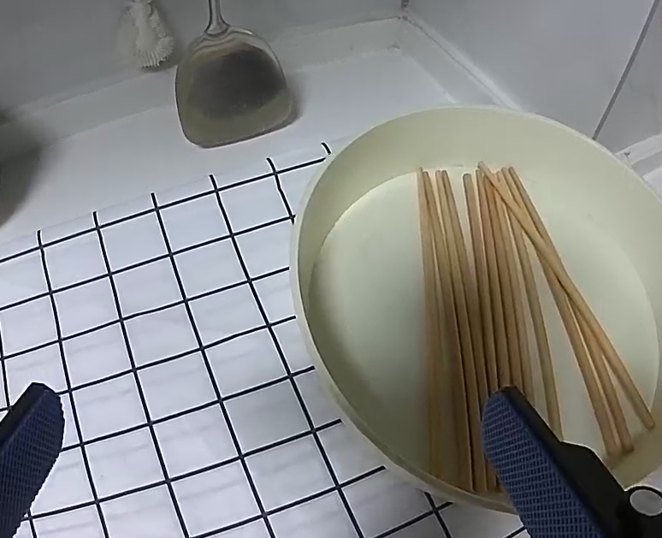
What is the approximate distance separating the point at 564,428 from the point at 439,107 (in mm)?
239

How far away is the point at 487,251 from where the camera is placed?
1.207 feet

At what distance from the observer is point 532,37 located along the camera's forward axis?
0.39 m

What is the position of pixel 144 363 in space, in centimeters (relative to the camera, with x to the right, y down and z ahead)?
(-12.1, 6.4, 32.7)

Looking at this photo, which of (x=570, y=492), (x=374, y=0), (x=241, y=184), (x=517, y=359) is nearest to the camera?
(x=570, y=492)

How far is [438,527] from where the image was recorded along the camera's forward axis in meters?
0.28

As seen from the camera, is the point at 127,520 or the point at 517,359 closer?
the point at 127,520

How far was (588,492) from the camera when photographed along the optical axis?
75 mm

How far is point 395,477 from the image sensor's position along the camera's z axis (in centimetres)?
30.3

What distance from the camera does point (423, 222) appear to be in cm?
37.9

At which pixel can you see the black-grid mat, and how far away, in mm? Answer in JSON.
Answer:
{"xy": [121, 355], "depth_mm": 329}

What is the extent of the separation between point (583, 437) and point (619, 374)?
56 millimetres

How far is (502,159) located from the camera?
1.331ft

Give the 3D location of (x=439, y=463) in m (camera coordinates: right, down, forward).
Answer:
(0.064, 0.111, 0.283)

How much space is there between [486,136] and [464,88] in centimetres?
11.8

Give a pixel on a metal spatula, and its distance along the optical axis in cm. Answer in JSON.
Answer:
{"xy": [223, 47], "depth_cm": 38.1}

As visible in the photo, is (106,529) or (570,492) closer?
(570,492)

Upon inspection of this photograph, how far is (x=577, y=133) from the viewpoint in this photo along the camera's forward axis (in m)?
0.37

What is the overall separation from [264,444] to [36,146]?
34.4 cm
